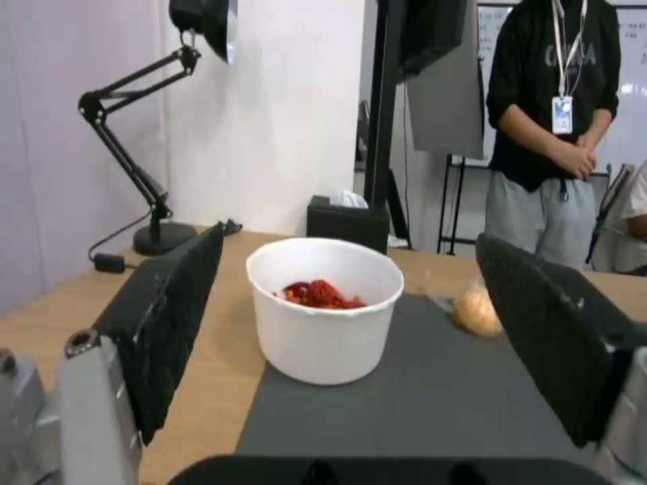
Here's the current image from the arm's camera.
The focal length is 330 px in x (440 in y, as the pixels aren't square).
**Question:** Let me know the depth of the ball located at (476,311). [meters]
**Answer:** 0.537

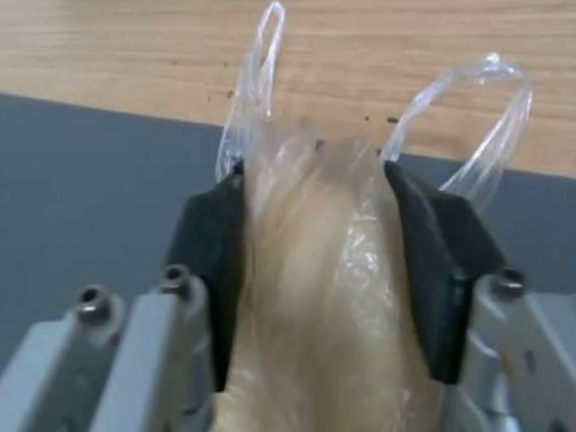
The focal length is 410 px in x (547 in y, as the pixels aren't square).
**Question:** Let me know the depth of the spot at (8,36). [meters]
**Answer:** 0.317

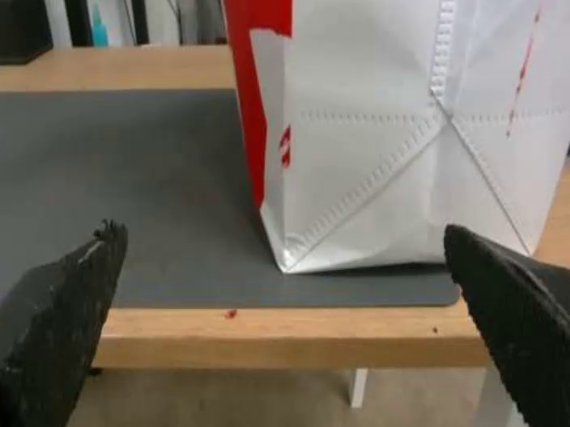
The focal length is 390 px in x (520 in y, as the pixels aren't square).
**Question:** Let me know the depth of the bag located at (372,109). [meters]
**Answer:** 0.258

